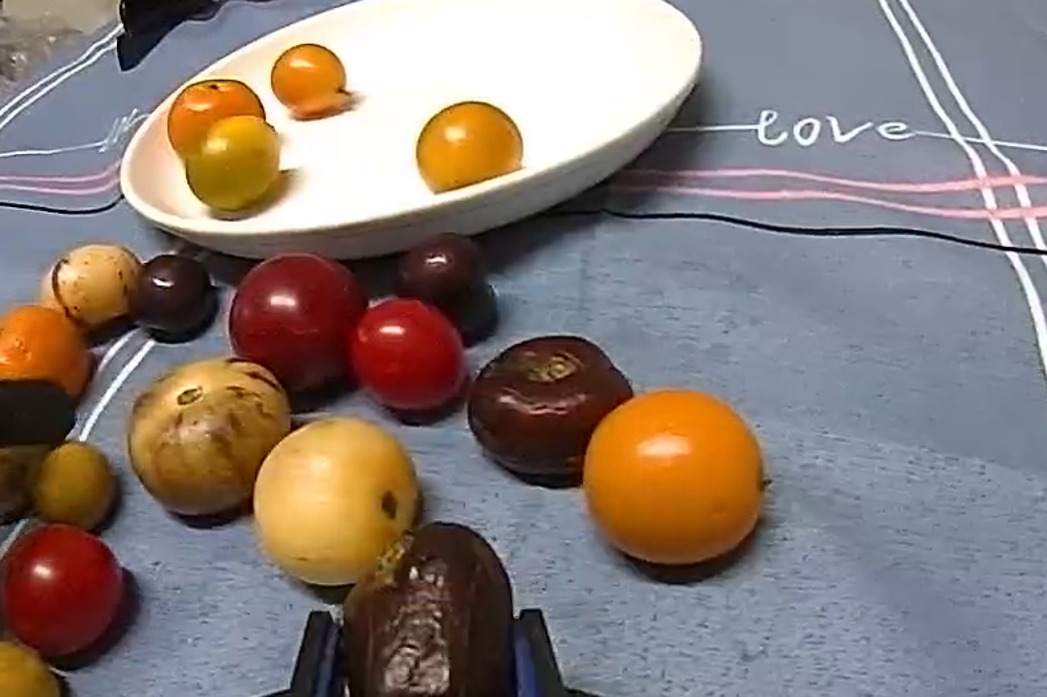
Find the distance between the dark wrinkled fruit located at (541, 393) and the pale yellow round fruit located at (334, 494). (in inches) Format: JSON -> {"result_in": 2.2}
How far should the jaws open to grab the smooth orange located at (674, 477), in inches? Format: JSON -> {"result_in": 1.5}
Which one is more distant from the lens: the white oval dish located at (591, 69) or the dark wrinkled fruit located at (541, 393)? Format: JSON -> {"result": "white oval dish"}
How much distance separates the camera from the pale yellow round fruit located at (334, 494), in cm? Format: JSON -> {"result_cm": 17.4}
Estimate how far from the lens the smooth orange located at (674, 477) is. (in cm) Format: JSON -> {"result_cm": 15.4}
